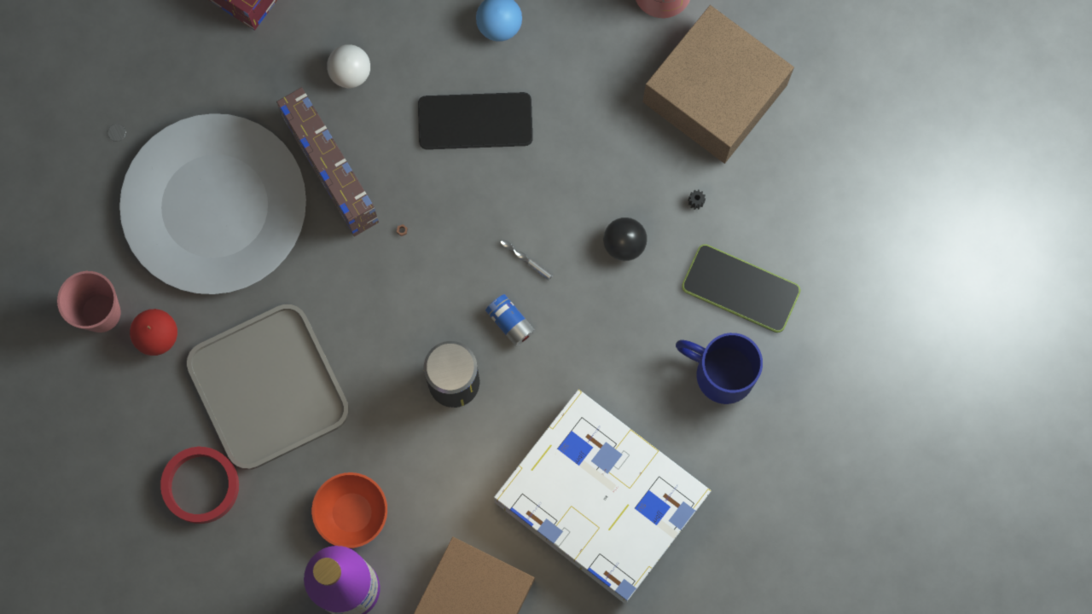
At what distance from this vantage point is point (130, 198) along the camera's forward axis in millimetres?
2731

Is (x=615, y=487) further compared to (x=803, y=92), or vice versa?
(x=803, y=92)

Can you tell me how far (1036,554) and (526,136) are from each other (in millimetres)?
845

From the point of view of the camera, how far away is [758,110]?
105.88 inches

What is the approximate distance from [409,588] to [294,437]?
0.242 metres

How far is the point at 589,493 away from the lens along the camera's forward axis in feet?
8.560

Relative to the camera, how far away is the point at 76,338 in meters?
2.710

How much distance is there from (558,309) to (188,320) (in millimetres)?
478

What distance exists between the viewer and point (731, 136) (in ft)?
8.800

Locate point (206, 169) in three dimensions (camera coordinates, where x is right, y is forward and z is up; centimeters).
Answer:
(-44.4, 275.1, 18.0)

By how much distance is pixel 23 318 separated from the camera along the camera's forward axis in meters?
2.715

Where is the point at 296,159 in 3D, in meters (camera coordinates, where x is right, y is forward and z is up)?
(-0.327, 2.758, 0.193)

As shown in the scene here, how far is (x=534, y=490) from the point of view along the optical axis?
2609 millimetres

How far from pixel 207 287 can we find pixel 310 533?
1.127 feet

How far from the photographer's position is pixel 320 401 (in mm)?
2692
